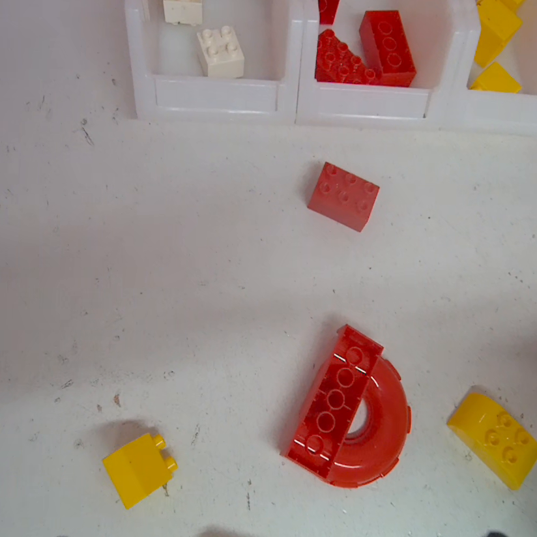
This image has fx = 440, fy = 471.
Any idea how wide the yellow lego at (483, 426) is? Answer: 3.5 cm
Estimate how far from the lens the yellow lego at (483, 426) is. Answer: 31.1 cm
